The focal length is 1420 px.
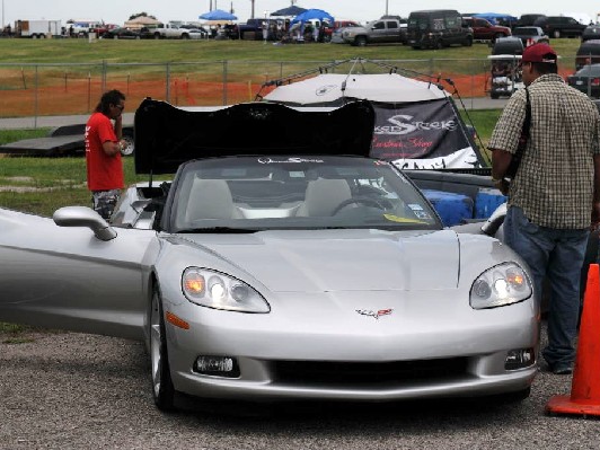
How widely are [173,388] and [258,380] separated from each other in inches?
24.2

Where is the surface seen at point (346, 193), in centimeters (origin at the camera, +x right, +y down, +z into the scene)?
(26, -18, 797)

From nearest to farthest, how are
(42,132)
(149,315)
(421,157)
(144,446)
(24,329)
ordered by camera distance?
(144,446), (149,315), (24,329), (421,157), (42,132)

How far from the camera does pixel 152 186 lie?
32.8 ft

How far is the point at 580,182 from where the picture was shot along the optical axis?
7.64 m

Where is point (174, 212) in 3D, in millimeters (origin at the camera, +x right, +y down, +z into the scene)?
(-688, -68, 7766)

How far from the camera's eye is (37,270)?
7861mm

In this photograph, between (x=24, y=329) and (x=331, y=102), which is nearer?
(x=24, y=329)

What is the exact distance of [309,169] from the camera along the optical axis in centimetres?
818

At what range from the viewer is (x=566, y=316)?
7718mm

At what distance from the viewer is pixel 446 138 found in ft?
62.5

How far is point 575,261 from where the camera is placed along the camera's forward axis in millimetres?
7714

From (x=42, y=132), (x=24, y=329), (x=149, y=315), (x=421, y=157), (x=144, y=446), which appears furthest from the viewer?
(x=42, y=132)

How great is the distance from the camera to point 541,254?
7718 mm

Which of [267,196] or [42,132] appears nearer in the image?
[267,196]

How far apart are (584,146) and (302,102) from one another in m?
13.5

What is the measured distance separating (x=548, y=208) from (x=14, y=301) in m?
2.98

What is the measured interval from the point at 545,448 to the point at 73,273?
9.53 ft

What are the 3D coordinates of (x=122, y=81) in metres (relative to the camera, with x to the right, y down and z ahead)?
(-6.18, -4.98, 49.38)

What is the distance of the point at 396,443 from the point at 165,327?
1.27m

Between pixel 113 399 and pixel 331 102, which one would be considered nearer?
pixel 113 399

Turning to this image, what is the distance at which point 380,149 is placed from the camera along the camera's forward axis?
18530 millimetres

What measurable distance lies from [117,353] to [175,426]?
7.12 ft
